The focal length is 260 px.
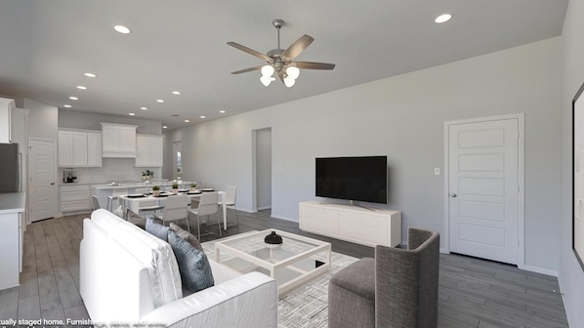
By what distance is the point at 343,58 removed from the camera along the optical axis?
11.6 feet

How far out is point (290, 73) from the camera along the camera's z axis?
2.53 m

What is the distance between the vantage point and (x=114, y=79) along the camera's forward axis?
4378 millimetres

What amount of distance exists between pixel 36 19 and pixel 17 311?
2.79m

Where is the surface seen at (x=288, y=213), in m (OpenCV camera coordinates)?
(-0.08, 1.17, 6.08)

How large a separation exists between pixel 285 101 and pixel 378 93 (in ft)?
7.30

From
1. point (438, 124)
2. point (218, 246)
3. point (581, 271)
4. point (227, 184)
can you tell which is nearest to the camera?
point (581, 271)

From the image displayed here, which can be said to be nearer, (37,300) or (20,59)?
(37,300)

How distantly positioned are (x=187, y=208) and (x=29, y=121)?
14.9ft

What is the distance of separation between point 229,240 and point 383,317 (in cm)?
198

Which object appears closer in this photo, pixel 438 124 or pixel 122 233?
pixel 122 233

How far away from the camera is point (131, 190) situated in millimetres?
6369

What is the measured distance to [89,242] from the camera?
2.19 meters

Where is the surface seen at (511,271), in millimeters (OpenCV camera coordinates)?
(2683, 1321, 3112)

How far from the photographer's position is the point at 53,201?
243 inches

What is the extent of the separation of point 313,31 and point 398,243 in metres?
3.39

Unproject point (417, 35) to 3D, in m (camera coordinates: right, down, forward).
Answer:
(1.43, -1.46, 2.93)

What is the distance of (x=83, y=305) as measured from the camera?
2.44m

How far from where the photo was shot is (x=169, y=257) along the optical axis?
4.65ft

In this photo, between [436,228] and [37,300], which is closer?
[37,300]

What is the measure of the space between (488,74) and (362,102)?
72.5 inches

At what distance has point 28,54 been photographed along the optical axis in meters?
3.39

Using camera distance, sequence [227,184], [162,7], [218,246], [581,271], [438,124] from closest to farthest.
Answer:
[581,271] → [162,7] → [218,246] → [438,124] → [227,184]
